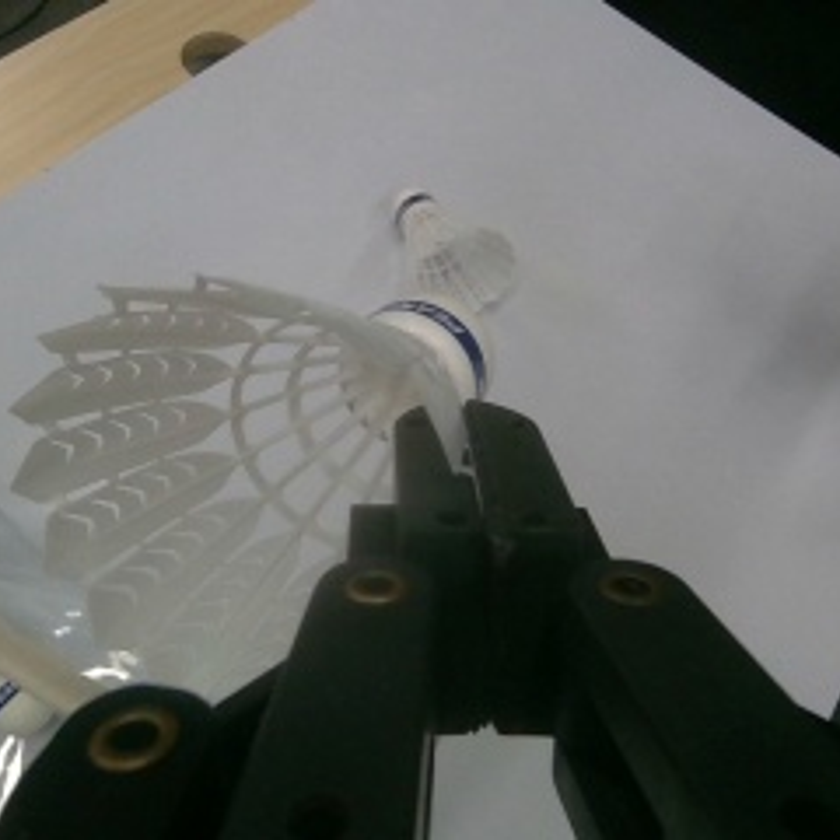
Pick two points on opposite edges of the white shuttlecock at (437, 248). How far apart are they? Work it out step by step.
Real size ≈ 7.3 cm
Endpoints: (397, 226), (509, 290)
Size in pixels = sqrt((509 - 397)^2 + (290 - 226)^2) = 129 px
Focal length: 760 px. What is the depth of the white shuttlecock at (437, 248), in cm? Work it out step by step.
Distance = focal length * real size / size in pixels = 760 * 7.3 / 129 = 43.0 cm
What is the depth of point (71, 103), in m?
0.469
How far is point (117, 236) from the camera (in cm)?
41.1
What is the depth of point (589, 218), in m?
0.478
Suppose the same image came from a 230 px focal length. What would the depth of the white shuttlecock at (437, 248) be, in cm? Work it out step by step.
Distance = focal length * real size / size in pixels = 230 * 7.3 / 129 = 13.0 cm
